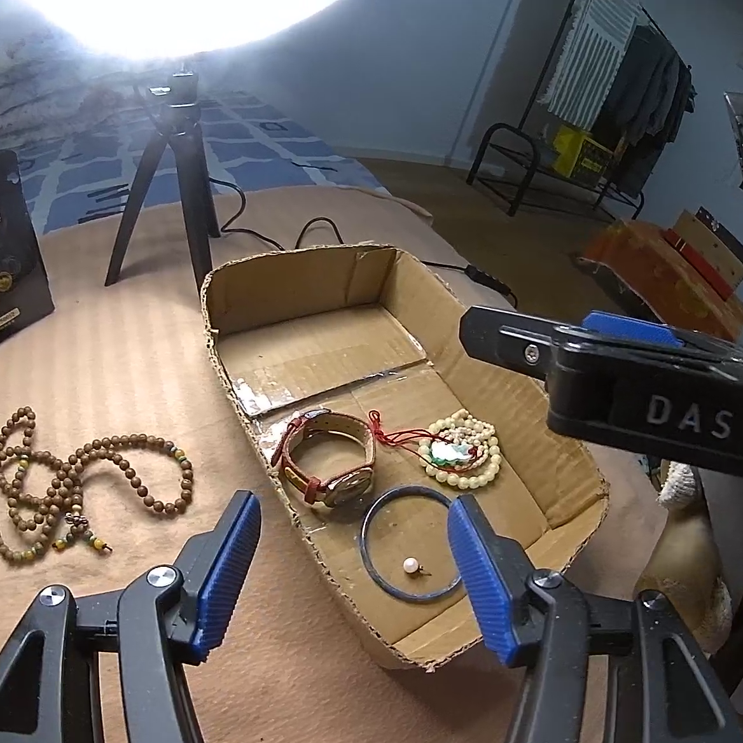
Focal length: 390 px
Q: How much is the width of the leather-strap watch (millimeters)?
A: 55
Q: Range to the leather-strap watch (millimeters)?
A: 209
